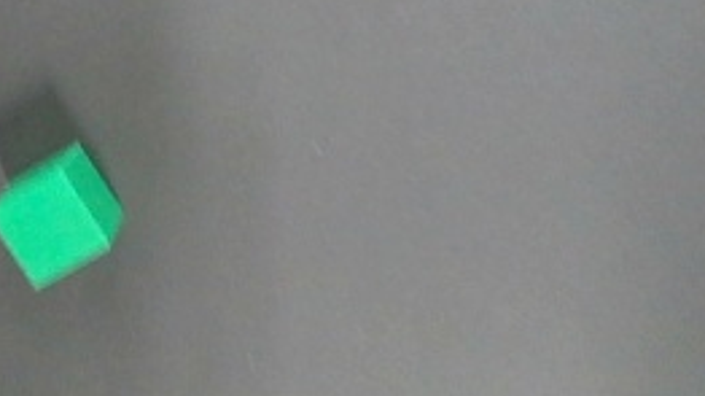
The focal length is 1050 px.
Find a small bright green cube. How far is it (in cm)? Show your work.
Pixel: (55, 219)
Endpoints: (8, 247), (109, 186)
Size in pixels = √((109 - 8)² + (247 - 186)²) = 118 px
True size ≈ 4.7 cm
Depth = focal length × true size / size in pixels = 1050 × 4.7 / 118 = 41.8 cm
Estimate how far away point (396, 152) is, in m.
0.421
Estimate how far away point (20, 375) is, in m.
0.456
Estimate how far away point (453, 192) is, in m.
0.423
